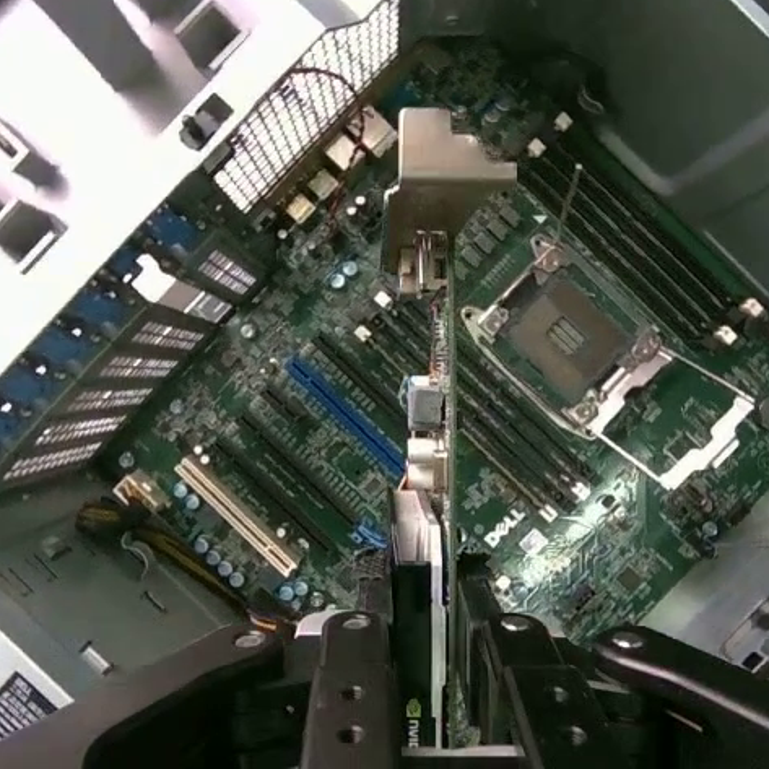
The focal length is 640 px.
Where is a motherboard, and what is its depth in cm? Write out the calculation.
Position in the image: (626, 418)
Opposite edges: (275, 598), (660, 206)
Apparent size = sqrt((660 - 275)^2 + (598 - 206)^2) = 549 px
Real size: about 30.8 cm
Depth = focal length * real size / apparent size = 640 * 30.8 / 549 = 35.9 cm
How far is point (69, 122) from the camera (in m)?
0.375
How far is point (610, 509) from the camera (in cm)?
35.8
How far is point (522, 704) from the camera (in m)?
0.082
